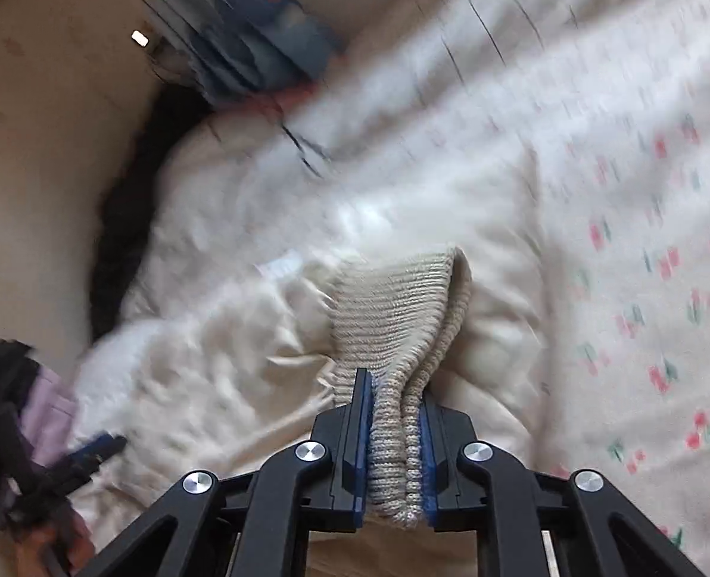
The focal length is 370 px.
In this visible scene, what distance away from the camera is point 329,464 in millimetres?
76

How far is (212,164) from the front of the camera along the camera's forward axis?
0.661 m

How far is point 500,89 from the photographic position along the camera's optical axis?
258mm

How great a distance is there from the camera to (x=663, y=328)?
0.322ft

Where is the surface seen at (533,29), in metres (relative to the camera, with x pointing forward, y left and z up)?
(0.278, -0.179, 0.271)

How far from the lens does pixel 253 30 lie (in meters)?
0.619

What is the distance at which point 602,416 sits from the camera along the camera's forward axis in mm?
102

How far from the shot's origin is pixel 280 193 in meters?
0.483

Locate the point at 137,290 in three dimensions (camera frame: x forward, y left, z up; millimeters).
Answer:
(665, 451, -5)

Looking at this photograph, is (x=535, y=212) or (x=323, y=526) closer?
(x=323, y=526)

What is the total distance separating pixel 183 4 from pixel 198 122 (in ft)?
0.984

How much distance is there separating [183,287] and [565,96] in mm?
590

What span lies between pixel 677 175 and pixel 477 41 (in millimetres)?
322

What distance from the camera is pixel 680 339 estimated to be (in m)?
0.091

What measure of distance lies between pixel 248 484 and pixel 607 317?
13.4 cm

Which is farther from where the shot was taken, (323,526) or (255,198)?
(255,198)

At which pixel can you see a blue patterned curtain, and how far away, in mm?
(257, 31), 621 mm

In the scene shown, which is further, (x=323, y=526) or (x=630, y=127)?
(x=630, y=127)
